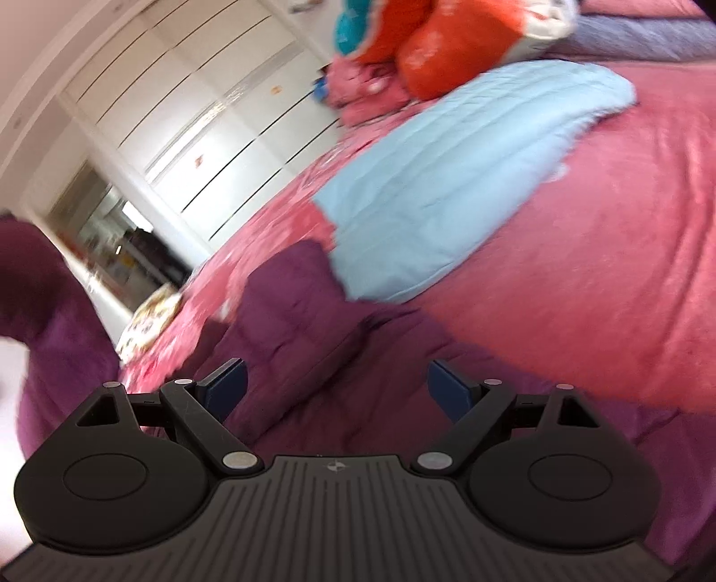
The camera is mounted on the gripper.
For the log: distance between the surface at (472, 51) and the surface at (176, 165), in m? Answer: 2.26m
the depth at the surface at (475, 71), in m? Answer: 0.44m
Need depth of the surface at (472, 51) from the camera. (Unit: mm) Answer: 406mm
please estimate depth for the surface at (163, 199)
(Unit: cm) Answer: 210cm
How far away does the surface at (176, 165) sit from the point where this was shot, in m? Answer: 2.02m
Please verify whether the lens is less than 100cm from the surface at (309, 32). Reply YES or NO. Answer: NO
